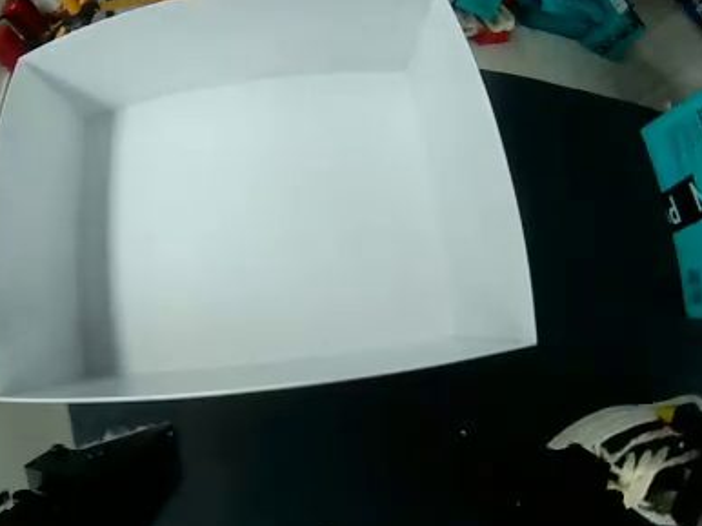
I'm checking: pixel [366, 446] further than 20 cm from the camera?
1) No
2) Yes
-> 2)
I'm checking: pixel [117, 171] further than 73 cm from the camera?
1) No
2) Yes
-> 1)
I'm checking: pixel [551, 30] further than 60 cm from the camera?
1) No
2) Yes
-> 2)
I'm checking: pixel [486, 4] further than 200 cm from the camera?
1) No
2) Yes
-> 1)
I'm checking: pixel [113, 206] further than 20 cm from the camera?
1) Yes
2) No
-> 1)
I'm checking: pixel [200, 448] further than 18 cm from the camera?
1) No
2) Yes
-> 2)
